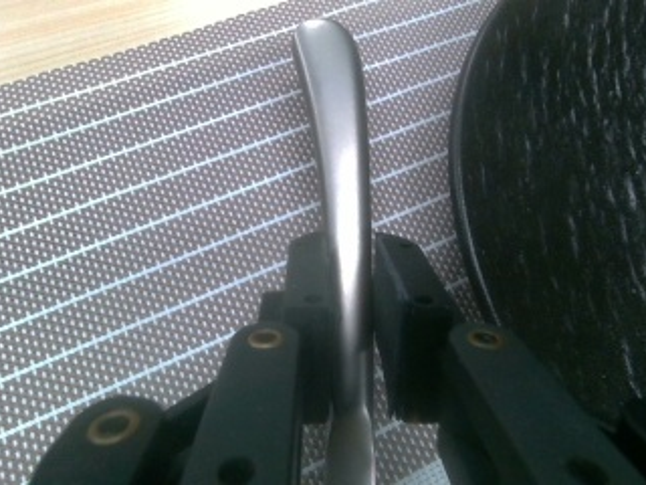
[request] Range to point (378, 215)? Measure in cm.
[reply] 13.3
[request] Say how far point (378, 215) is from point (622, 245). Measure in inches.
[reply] 2.7
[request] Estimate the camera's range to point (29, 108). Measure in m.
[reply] 0.131
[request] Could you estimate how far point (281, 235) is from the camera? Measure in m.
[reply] 0.128
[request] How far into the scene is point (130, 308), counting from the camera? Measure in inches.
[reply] 4.6
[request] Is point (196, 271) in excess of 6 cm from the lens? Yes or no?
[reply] yes
